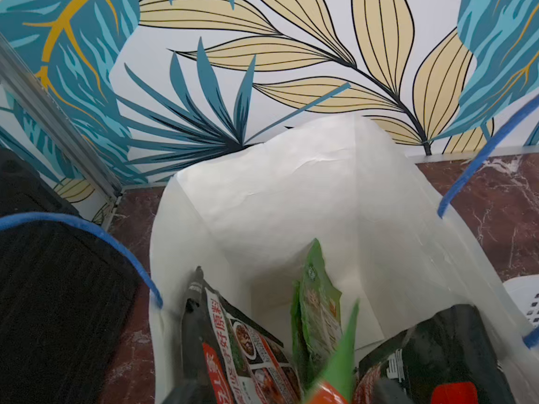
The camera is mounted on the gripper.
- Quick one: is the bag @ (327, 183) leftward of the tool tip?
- No.
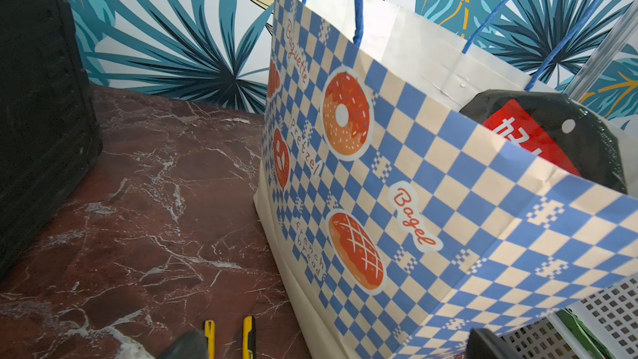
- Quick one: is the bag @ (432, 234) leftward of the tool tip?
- No.
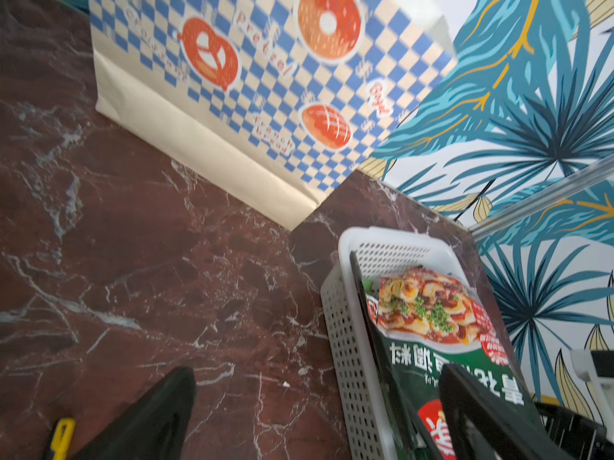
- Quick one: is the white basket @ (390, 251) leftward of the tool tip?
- No.
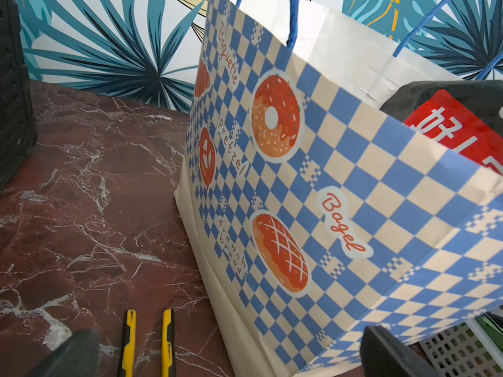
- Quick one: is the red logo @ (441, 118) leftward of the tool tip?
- No.
